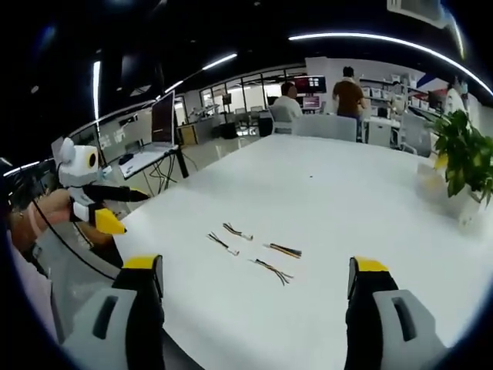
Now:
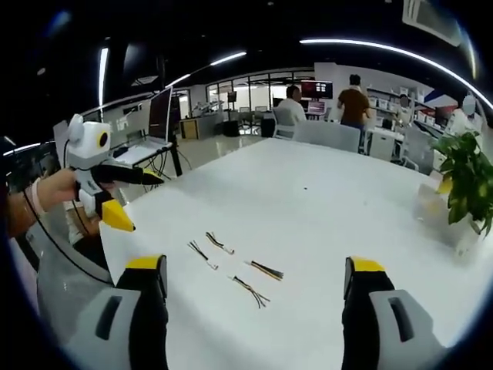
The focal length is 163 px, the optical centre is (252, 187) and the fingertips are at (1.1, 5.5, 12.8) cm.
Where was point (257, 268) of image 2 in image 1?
[276, 249]
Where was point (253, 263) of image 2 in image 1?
[272, 245]
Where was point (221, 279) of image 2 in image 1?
[243, 263]
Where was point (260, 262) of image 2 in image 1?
[279, 244]
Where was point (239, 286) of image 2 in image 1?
[261, 267]
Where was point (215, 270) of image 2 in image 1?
[236, 255]
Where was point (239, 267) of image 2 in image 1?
[259, 250]
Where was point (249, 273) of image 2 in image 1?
[270, 254]
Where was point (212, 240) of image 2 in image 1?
[229, 229]
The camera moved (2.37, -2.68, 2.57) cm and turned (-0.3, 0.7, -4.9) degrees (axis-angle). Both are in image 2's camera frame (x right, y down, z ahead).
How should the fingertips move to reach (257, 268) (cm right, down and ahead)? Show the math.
In image 1: (276, 249)
Lens distortion: too large to triangulate
Depth by eye ≈ 27.8 cm
Right of the camera ≈ 1.0 cm
Down from the camera ≈ 15.3 cm
Offset = (right, down, depth) − fingertips = (1.0, 15.3, 27.8) − (1.1, 5.5, 12.8) = (-0.1, 9.8, 15.0) cm
Would closing now pinch that exact spot? no
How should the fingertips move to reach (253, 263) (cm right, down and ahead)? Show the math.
In image 1: (272, 245)
Lens distortion: too large to triangulate
Depth by eye ≈ 28.7 cm
Right of the camera ≈ 0.3 cm
Down from the camera ≈ 14.6 cm
Offset = (right, down, depth) − fingertips = (0.3, 14.6, 28.7) − (1.1, 5.5, 12.8) = (-0.8, 9.1, 15.9) cm
Would closing now pinch that exact spot? no
